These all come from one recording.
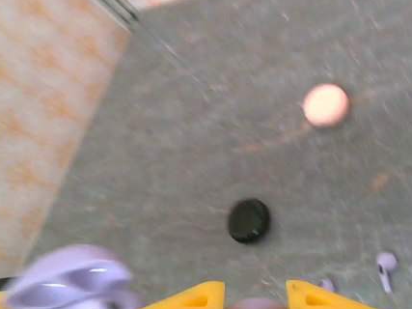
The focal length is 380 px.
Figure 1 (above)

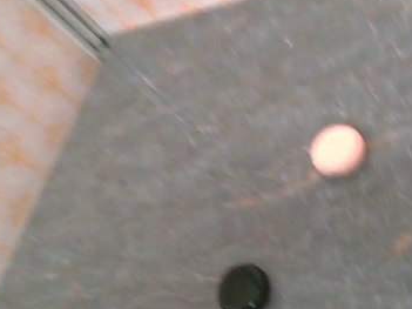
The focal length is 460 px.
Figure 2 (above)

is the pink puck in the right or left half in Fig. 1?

Right.

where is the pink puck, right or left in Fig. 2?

Right.

